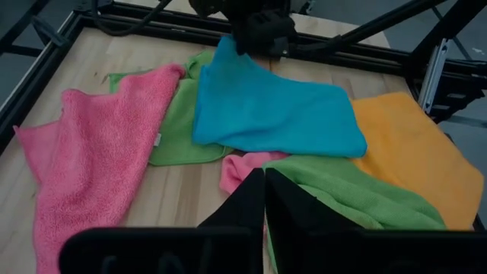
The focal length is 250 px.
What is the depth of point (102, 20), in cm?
49.1
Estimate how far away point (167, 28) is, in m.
0.511
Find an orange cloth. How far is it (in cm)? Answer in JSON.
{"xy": [413, 158], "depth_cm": 44.2}
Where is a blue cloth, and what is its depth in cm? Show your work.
Position in the image: (264, 113)
Endpoints: (199, 88), (353, 112)
Size in pixels = sqrt((353 - 199)**2 + (112 - 88)**2) = 156 px
Physical size ~ 27.7 cm
Depth = focal length * physical size / size in pixels = 250 * 27.7 / 156 = 44.4 cm
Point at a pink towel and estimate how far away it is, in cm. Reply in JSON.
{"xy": [88, 149], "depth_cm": 33.6}
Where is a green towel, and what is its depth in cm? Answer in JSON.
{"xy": [176, 151], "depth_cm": 37.4}
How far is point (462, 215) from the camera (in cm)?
39.4
